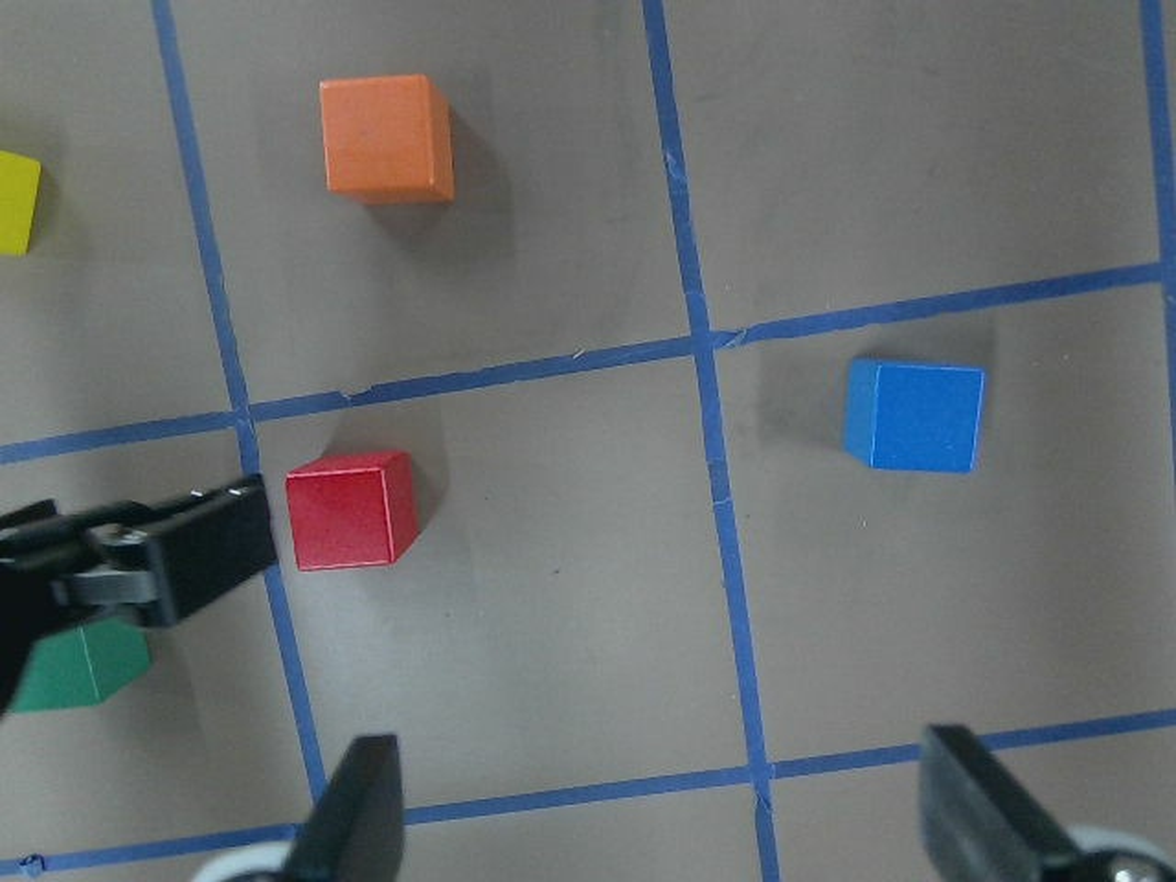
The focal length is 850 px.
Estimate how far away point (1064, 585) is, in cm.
45.1
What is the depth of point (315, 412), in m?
0.451
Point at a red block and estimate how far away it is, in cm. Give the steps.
Position in the image: (353, 509)
Endpoints: (290, 516), (415, 505)
Span in the image = √((415 − 290)² + (516 − 505)²) = 125 px
Physical span ≈ 6.3 cm
Depth = focal length × physical span ÷ span in the image = 850 × 6.3 ÷ 125 = 42.8 cm
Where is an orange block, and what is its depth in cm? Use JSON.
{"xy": [386, 124], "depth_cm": 38.0}
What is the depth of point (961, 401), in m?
0.388
